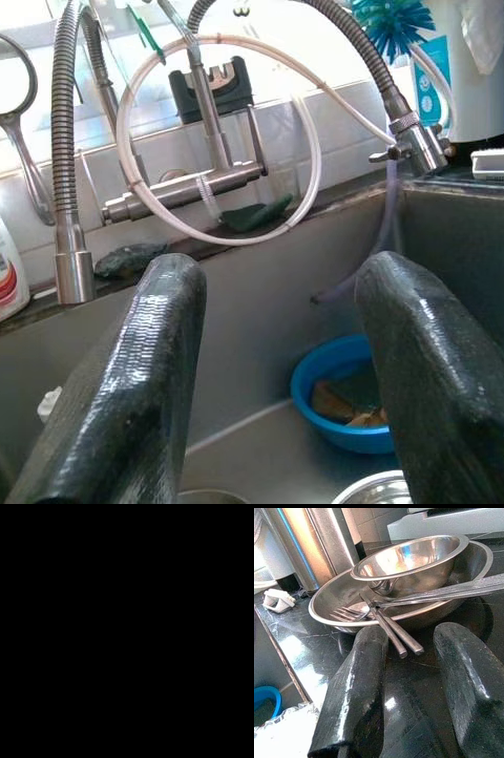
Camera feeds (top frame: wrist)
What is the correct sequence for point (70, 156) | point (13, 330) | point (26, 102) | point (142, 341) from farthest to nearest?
point (26, 102), point (13, 330), point (70, 156), point (142, 341)

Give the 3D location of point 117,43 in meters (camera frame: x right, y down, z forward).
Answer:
(-0.130, -0.201, 0.401)

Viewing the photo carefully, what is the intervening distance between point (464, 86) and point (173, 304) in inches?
19.09

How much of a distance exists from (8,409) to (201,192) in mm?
271

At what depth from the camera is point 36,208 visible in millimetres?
433

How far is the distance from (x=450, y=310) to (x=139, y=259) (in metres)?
0.38

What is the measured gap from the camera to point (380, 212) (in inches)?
20.34

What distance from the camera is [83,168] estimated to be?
42.3 cm

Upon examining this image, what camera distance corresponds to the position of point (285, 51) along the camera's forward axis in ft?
1.41

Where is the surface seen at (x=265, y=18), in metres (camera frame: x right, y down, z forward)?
(0.015, -0.270, 0.481)

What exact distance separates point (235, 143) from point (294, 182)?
8.9 centimetres

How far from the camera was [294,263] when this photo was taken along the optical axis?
1.585ft

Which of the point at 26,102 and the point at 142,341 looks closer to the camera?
the point at 142,341

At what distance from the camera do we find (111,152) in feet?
1.40

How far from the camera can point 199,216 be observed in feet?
1.46

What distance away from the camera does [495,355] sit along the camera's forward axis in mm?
63

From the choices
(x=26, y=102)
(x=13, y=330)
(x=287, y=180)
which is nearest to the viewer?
(x=13, y=330)

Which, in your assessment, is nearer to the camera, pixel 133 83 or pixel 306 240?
pixel 133 83

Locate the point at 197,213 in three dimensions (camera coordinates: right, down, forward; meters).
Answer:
(-0.058, -0.041, 0.443)

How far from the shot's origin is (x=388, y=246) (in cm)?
52.6

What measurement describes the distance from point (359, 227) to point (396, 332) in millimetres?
446

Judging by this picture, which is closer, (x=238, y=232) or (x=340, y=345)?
(x=238, y=232)

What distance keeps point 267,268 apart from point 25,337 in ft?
0.81
